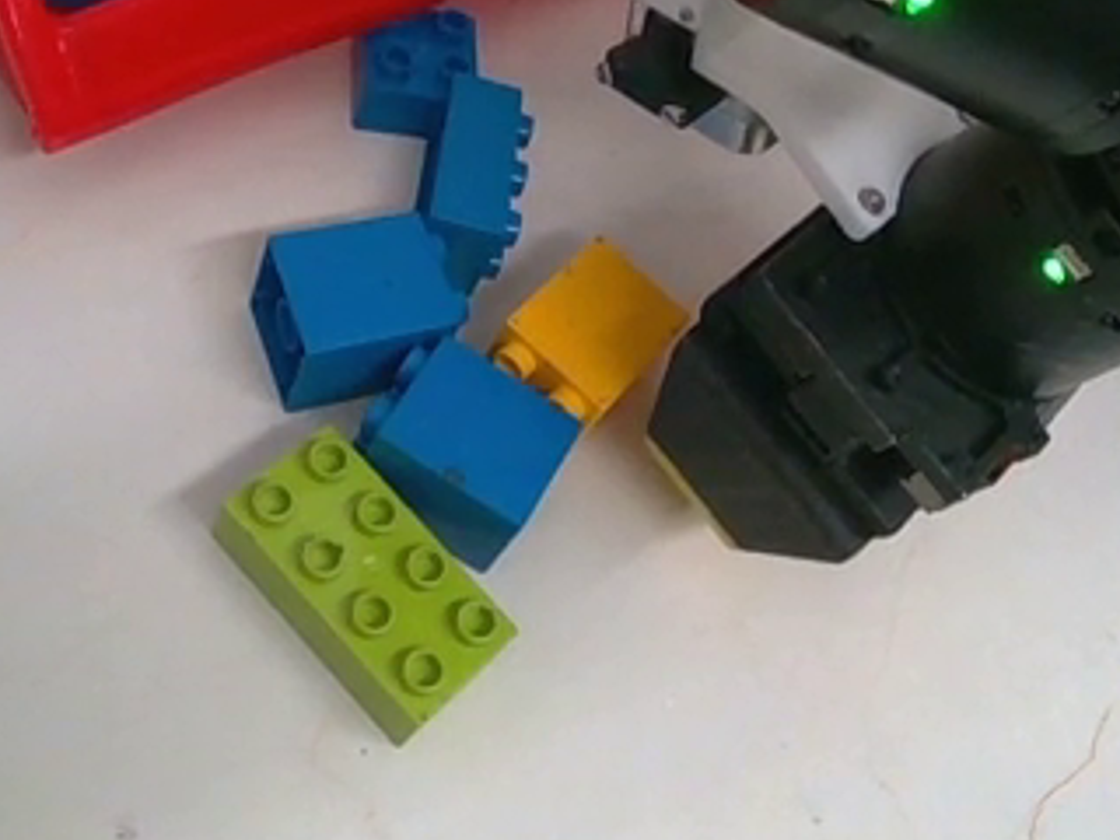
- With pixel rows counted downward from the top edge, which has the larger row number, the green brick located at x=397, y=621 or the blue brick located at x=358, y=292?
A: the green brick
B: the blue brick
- A
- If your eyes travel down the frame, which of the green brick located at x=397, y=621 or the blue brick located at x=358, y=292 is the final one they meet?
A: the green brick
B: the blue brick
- A
